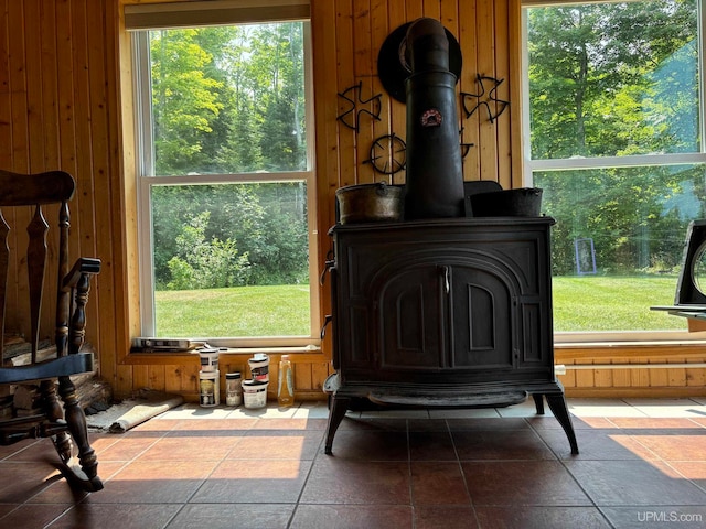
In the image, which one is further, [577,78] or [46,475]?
[577,78]

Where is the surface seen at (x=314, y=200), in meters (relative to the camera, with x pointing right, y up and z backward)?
(-0.22, 0.37, -2.65)

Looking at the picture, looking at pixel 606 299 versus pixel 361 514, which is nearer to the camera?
pixel 361 514

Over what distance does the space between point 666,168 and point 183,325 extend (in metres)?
2.86

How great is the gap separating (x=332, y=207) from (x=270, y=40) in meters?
1.08

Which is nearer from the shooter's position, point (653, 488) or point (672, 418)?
point (653, 488)

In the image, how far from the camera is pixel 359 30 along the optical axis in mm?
2496

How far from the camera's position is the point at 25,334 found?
8.43 feet

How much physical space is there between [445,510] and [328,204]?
159 cm

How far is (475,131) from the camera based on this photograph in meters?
2.49

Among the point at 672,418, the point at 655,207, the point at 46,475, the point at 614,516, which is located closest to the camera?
the point at 614,516

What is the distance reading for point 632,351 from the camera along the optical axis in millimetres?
2453

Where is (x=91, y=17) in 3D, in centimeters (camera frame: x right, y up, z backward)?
(-145, 137, -257)

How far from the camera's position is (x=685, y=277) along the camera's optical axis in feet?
6.07

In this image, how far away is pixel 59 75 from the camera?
8.50 ft

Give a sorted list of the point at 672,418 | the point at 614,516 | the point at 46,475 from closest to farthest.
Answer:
1. the point at 614,516
2. the point at 46,475
3. the point at 672,418

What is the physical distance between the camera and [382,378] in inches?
74.6

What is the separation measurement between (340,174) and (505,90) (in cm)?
99

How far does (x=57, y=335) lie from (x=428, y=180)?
4.90 feet

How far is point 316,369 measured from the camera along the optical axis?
2.55 metres

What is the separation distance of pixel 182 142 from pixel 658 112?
2.68 m

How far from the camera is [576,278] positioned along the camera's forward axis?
260cm

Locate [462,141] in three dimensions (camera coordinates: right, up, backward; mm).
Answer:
(590, 661, -2494)
